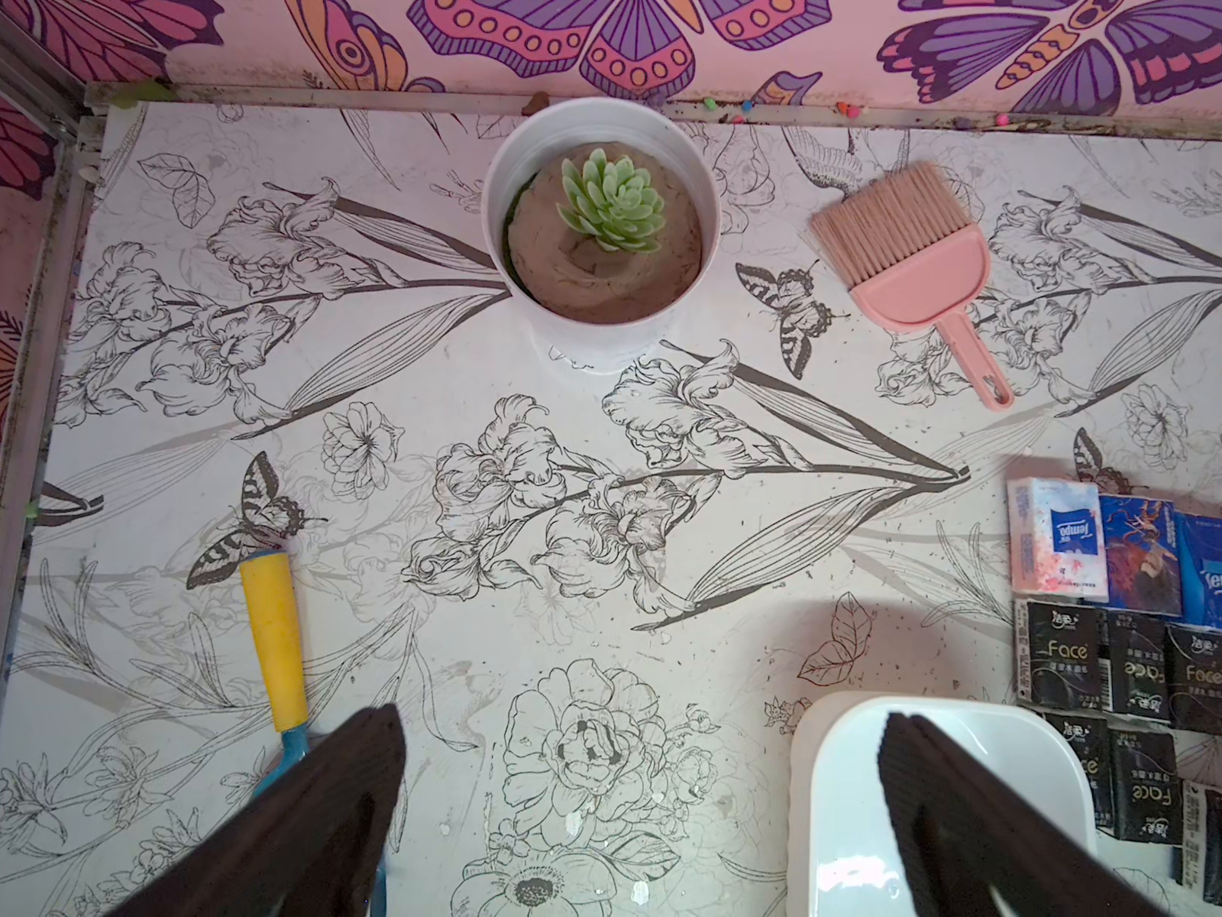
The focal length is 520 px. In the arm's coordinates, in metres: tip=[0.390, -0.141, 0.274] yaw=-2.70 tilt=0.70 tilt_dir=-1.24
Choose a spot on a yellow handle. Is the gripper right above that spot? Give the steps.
Yellow handle: at (263, 568)
Going straight down, the gripper lands at: (614, 620)
Offset right in the picture ≈ -0.218 m
Offset up in the picture ≈ 0.033 m
Picture right, in the arm's axes = (cos(yaw), sin(yaw)) = (cos(-2.70), sin(-2.70)) = (-0.904, -0.427)
Picture up, in the arm's axes = (-sin(yaw), cos(yaw)) = (0.427, -0.904)
Move = offset right × picture right + offset up × picture up = -0.218 × (-0.904, -0.427) + 0.033 × (0.427, -0.904) = (0.211, 0.063) m
Goal = tip + move = (0.390, -0.141) + (0.211, 0.063) = (0.601, -0.078) m
Length of the move = √(0.211² + 0.063²) = 0.220 m
Lined up (within 0.02 m)? 0.220 ≥ 0.02, so no
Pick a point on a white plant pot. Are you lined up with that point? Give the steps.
White plant pot: at (573, 122)
Going straight down, the gripper lands at: (614, 620)
Offset right in the picture ≈ -0.029 m
Offset up in the picture ≈ 0.267 m
Picture right, in the arm's axes = (cos(yaw), sin(yaw)) = (cos(-2.70), sin(-2.70)) = (-0.904, -0.427)
Picture up, in the arm's axes = (-sin(yaw), cos(yaw)) = (0.427, -0.904)
Move = offset right × picture right + offset up × picture up = -0.029 × (-0.904, -0.427) + 0.267 × (0.427, -0.904) = (0.140, -0.229) m
Goal = tip + move = (0.390, -0.141) + (0.140, -0.229) = (0.530, -0.370) m
Length of the move = √(0.140² + (-0.229)²) = 0.268 m
Lined up (within 0.02 m)? 0.268 ≥ 0.02, so no
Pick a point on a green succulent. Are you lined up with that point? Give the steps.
Green succulent: at (615, 212)
Going straight down, the gripper lands at: (614, 620)
Offset right in the picture ≈ -0.004 m
Offset up in the picture ≈ 0.202 m
Picture right, in the arm's axes = (cos(yaw), sin(yaw)) = (cos(-2.70), sin(-2.70)) = (-0.904, -0.427)
Picture up, in the arm's axes = (-sin(yaw), cos(yaw)) = (0.427, -0.904)
Move = offset right × picture right + offset up × picture up = -0.004 × (-0.904, -0.427) + 0.202 × (0.427, -0.904) = (0.090, -0.181) m
Goal = tip + move = (0.390, -0.141) + (0.090, -0.181) = (0.480, -0.322) m
Length of the move = √(0.090² + (-0.181)²) = 0.202 m
Lined up (within 0.02 m)? 0.202 ≥ 0.02, so no
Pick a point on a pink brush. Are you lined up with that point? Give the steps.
Pink brush: at (900, 237)
Going straight down, the gripper lands at: (614, 620)
Offset right in the picture ≈ 0.223 m
Offset up in the picture ≈ 0.272 m
Picture right, in the arm's axes = (cos(yaw), sin(yaw)) = (cos(-2.70), sin(-2.70)) = (-0.904, -0.427)
Picture up, in the arm's axes = (-sin(yaw), cos(yaw)) = (0.427, -0.904)
Move = offset right × picture right + offset up × picture up = 0.223 × (-0.904, -0.427) + 0.272 × (0.427, -0.904) = (-0.085, -0.341) m
Goal = tip + move = (0.390, -0.141) + (-0.085, -0.341) = (0.305, -0.482) m
Length of the move = √((-0.085)² + (-0.341)²) = 0.351 m
Lined up (within 0.02 m)? 0.351 ≥ 0.02, so no
